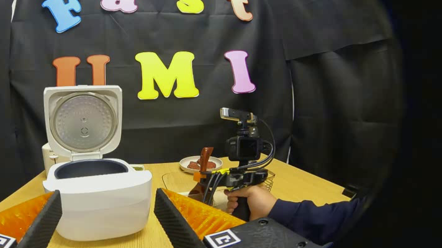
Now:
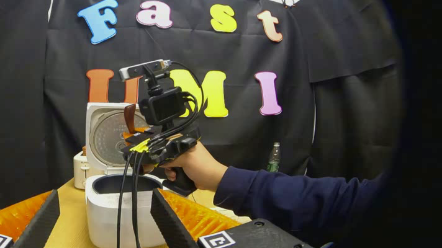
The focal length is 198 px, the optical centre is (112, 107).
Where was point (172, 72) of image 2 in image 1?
[139, 55]
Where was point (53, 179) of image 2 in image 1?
[27, 172]
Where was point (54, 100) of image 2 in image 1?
[21, 91]
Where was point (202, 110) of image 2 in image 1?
[172, 91]
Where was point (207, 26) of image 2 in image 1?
[173, 8]
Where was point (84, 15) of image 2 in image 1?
[48, 5]
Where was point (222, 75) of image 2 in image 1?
[190, 55]
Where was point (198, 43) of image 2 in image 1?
[165, 25]
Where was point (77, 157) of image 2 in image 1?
[45, 146]
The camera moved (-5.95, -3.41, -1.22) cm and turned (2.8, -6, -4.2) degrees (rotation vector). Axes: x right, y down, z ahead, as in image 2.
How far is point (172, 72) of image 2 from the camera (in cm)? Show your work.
Same point in image 1: (139, 55)
Lens distortion: too large to triangulate
Depth by eye ≈ 103.2 cm
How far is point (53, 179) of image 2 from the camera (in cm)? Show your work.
Same point in image 1: (27, 172)
Lens distortion: too large to triangulate
Depth by eye ≈ 107.4 cm
